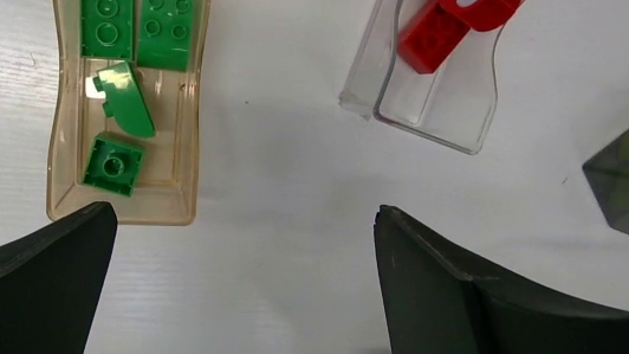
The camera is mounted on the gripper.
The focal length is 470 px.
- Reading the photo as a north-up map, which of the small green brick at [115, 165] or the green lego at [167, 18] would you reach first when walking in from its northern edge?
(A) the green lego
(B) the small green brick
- A
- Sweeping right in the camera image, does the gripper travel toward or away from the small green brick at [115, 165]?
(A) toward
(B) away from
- B
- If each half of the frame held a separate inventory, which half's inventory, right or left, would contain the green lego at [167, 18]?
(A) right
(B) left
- B
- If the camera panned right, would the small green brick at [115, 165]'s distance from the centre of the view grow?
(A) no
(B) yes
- B
